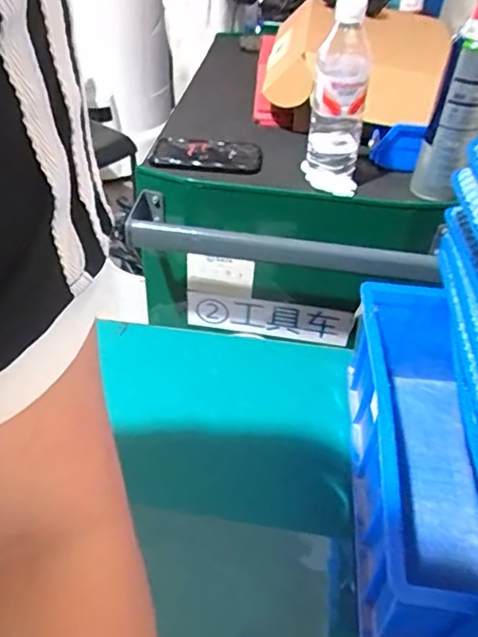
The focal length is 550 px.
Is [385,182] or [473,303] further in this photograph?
[385,182]

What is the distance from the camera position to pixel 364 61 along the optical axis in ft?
2.18

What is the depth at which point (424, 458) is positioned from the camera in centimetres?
58.9

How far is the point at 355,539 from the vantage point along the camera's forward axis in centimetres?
51.3

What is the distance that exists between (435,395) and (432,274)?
149 mm

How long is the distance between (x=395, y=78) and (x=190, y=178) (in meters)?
0.36

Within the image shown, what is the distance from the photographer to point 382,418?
47.2 cm

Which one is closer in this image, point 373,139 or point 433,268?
point 433,268

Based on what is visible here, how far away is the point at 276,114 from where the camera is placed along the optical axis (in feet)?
2.99

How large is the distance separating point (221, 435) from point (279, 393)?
0.09 metres

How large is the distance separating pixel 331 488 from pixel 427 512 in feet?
0.30

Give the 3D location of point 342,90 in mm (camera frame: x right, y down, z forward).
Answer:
(121, -268, 673)

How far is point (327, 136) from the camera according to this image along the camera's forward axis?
74.5cm

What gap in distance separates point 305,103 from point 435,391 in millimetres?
458

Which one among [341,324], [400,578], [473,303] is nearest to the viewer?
[400,578]

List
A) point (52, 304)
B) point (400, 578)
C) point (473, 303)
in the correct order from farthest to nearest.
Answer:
point (473, 303), point (400, 578), point (52, 304)

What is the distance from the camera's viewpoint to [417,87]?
0.82 metres

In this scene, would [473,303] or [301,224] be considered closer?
[473,303]

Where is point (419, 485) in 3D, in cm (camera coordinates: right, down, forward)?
(18.1, 16.9, 56.5)

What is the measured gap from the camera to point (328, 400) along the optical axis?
2.119ft

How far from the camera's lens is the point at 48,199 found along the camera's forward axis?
0.16 metres

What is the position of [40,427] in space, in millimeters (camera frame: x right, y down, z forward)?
(-66, 37, 180)

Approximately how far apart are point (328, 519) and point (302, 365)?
0.21 m
